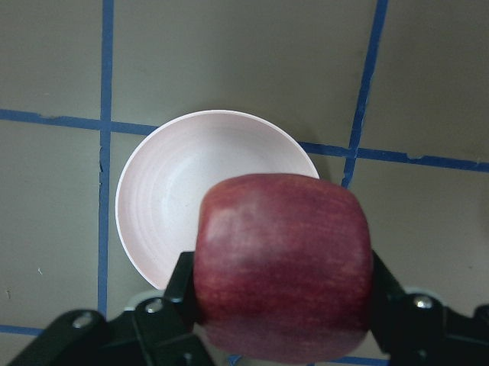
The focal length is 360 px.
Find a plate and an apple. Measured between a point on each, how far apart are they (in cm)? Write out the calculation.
Plate: at (204, 148), depth ≈ 34.0 cm
Apple: at (284, 262), depth ≈ 11.6 cm
Difference in the image plane ≈ 8.0 cm
Depth difference = 34.0 - 11.6 = 22.4 cm
Straight-line distance = sqrt(difference in the image plane^2 + depth difference^2) = sqrt(8.0^2 + 22.4^2) = 23.8 cm
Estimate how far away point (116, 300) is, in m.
0.390
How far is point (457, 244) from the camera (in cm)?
37.6
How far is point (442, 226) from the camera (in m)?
0.371
